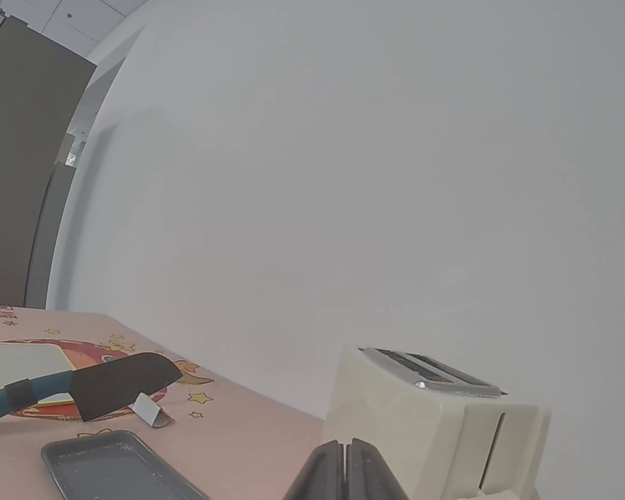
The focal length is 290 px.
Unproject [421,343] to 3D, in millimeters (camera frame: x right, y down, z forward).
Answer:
(160, 136, 400)

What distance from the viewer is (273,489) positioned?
0.242 metres

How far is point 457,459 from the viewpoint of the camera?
139 millimetres

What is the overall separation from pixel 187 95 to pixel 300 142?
0.580 m

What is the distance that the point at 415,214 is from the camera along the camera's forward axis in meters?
0.457

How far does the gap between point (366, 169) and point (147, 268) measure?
0.653m

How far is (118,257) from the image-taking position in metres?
0.904

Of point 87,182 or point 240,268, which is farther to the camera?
point 87,182

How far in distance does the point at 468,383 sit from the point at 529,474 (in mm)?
89

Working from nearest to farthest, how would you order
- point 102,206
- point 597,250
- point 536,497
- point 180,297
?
point 536,497
point 597,250
point 180,297
point 102,206

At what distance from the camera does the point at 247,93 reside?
0.749 m

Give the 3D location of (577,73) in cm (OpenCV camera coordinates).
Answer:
(45.0, -33.8, 36.2)

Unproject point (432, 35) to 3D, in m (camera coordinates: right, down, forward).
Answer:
(0.233, -0.455, 0.518)

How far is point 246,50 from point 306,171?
0.548 meters

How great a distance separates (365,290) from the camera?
46.6 centimetres

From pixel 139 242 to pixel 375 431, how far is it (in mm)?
890

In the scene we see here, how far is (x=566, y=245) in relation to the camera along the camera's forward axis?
1.082 ft

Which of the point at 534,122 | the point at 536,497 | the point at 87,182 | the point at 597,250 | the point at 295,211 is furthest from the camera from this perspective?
the point at 87,182

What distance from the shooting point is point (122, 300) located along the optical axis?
83.9 centimetres

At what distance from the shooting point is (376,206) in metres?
0.494

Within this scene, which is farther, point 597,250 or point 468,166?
point 468,166

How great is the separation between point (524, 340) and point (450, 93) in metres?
0.439

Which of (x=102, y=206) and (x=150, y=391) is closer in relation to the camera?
(x=150, y=391)
